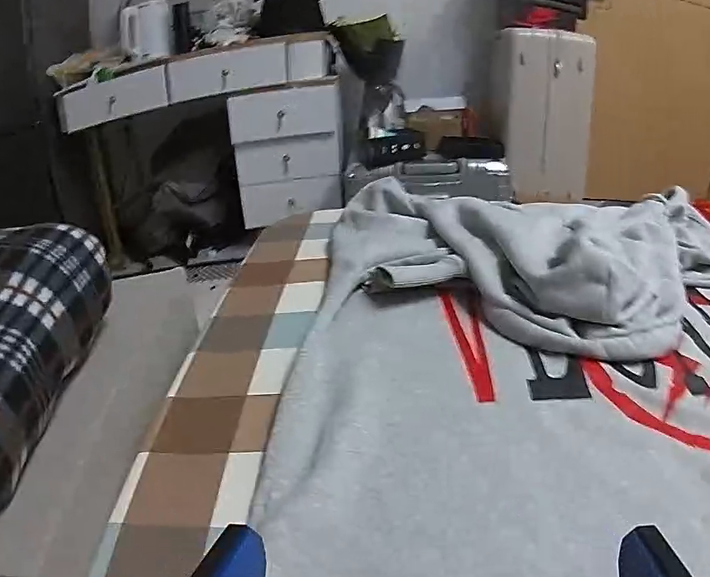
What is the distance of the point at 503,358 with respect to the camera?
0.356 meters

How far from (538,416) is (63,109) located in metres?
1.698

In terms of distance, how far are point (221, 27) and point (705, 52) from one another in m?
1.846

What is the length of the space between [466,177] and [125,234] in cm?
123.3

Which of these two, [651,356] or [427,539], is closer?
[427,539]

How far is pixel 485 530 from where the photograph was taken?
0.234m

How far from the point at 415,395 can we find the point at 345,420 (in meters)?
0.049

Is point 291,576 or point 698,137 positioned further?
point 698,137

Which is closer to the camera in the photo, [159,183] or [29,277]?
[29,277]

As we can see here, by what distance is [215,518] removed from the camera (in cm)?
24.9

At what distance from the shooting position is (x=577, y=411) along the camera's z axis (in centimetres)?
30.1

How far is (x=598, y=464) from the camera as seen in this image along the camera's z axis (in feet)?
0.859

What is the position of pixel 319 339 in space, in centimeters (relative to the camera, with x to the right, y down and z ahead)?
(-2.6, 3.6, 37.8)

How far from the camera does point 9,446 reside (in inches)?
8.58

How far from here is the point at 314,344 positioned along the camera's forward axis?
37.2 centimetres

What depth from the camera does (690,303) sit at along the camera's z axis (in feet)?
1.360

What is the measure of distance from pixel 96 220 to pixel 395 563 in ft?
6.147

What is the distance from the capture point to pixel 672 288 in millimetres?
390

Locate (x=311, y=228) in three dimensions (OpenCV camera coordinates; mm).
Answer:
(-52, -71, 608)

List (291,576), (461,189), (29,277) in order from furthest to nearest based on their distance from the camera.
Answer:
(461,189), (29,277), (291,576)

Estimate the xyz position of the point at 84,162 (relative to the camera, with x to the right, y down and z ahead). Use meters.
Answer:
(-0.974, -0.499, 1.660)

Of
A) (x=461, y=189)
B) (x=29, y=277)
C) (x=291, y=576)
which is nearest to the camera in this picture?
(x=291, y=576)

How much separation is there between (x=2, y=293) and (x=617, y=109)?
211.3cm
